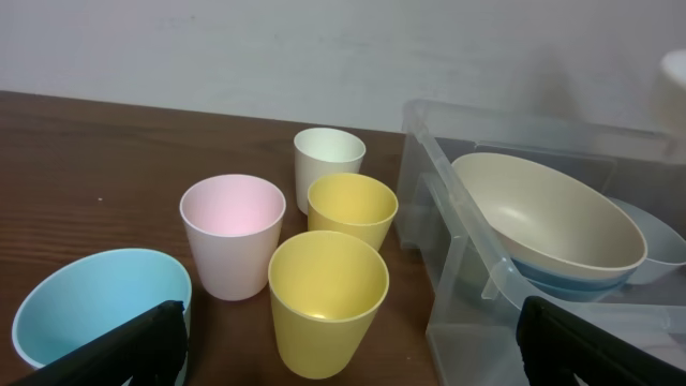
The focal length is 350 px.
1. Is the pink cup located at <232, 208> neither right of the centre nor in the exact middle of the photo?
yes
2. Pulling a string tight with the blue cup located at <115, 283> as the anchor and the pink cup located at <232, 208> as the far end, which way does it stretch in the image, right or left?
right
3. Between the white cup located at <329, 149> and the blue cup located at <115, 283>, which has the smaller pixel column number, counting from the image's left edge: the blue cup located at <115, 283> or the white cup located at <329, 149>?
the blue cup
